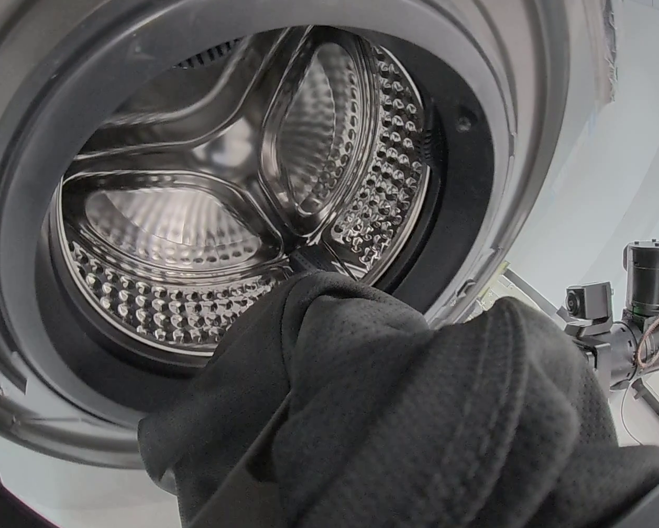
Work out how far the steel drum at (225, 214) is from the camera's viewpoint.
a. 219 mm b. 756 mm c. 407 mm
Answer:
c
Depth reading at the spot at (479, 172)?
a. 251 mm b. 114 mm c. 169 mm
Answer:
c
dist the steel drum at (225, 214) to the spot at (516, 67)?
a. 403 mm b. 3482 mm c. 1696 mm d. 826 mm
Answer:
a
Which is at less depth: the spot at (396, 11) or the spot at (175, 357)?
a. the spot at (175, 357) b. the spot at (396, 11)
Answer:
b
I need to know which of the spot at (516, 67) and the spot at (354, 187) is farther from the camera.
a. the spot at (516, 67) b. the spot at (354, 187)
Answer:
b
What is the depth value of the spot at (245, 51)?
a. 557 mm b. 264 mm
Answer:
b
